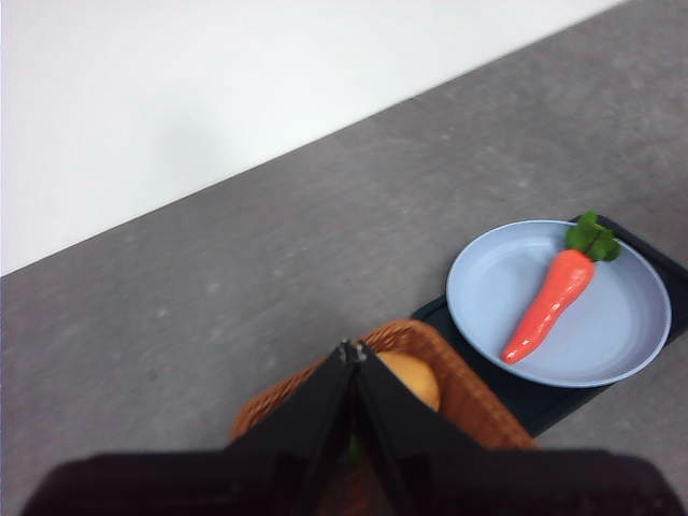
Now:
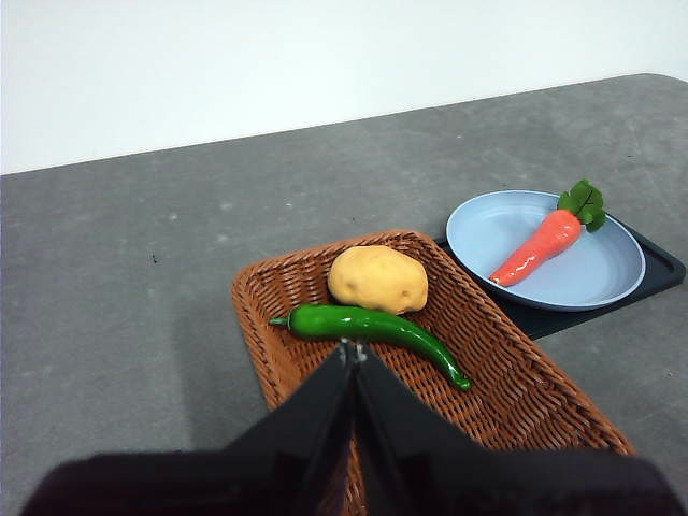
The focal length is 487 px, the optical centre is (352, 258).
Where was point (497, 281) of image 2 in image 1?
[508, 358]
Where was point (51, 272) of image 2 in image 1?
[54, 412]
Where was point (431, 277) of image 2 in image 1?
[440, 381]
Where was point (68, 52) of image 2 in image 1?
[6, 156]
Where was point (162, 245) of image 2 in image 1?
[157, 354]
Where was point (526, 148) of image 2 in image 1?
[521, 141]
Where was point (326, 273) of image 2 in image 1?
hidden
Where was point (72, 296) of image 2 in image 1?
[80, 440]
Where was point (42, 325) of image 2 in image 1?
hidden
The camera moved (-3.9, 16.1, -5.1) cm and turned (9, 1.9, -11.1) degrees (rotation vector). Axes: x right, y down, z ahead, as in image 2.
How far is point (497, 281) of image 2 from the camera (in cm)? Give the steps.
Match in image 1: (508, 358)
Lens distortion: small
With the camera's turn undone = (508, 358) rotated by (-9, -1.9, 11.1) degrees = (467, 468)
Shift in y = 468 - 281 = 187 px
Pixels from centre = 468 - 258 = 210 px
Depth = (focal length · move down - pixels from centre · move ahead) / shift = (487 · 16.1 - 210 · (-5.1)) / 187 = (7840.7 - (-1071)) / 187 = 8911.7 / 187 = 47.7 cm
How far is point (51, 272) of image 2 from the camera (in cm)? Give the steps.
Match in image 1: (54, 412)
Lens distortion: small
With the camera's turn undone = (54, 412) rotated by (-9, -1.9, 11.1) degrees = (-20, 437)
Shift in y = 437 - 272 = 165 px
Pixels from centre = 437 - 258 = 179 px
Depth = (focal length · move down - pixels from centre · move ahead) / shift = (487 · 16.1 - 179 · (-5.1)) / 165 = (7840.7 - (-912.9)) / 165 = 8753.6 / 165 = 53.1 cm
